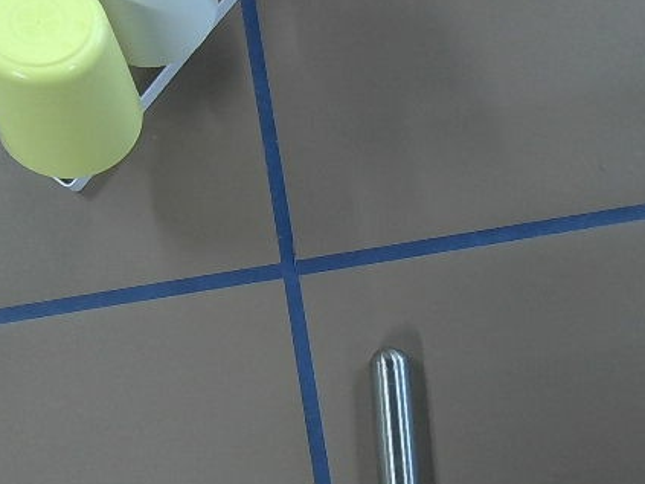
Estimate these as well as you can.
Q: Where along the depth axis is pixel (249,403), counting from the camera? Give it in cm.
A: 43.8
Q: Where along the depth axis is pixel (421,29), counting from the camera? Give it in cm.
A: 47.4
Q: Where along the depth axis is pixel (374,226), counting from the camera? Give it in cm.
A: 45.3
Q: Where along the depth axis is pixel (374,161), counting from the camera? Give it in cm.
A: 46.1
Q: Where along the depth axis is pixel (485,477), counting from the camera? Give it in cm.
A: 42.5
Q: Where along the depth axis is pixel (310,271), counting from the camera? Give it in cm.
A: 45.0
